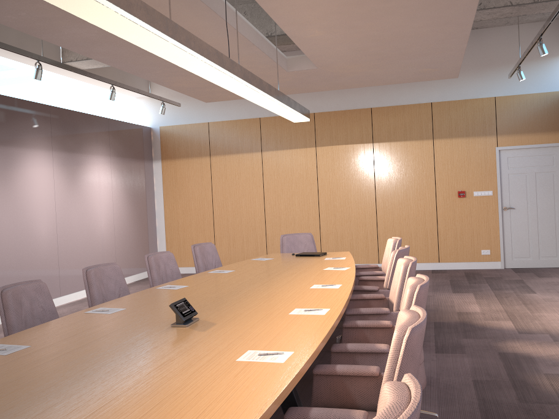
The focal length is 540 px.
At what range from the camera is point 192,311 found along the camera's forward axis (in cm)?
336

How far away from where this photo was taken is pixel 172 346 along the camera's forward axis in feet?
9.24

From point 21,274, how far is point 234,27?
4.77 m

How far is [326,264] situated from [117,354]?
323 cm

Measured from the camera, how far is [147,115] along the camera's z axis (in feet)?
37.0

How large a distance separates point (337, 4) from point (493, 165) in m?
6.02

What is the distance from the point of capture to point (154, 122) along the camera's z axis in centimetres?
1126

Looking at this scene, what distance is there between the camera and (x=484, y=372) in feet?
14.3

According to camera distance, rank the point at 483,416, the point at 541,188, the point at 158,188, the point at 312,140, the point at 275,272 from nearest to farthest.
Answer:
the point at 483,416
the point at 275,272
the point at 541,188
the point at 312,140
the point at 158,188

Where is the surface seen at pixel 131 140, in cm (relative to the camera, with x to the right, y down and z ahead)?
(-285, -132, 1050)

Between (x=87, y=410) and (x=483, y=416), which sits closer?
(x=87, y=410)

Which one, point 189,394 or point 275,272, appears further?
point 275,272

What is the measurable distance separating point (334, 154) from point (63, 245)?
16.4ft

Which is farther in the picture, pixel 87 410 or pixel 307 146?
pixel 307 146

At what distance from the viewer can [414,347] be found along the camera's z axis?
218 cm

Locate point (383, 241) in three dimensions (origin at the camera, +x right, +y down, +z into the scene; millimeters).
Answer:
(1942, 593, 10103)

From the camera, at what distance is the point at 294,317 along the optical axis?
3.32m

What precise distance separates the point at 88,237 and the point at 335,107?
16.4 feet

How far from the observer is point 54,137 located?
8356 millimetres

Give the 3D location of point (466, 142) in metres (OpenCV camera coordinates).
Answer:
(3.34, -1.20, 9.65)

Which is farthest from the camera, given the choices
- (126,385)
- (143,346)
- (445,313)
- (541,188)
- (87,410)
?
(541,188)

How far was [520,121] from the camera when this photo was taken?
940cm

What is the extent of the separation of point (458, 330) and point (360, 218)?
470 cm
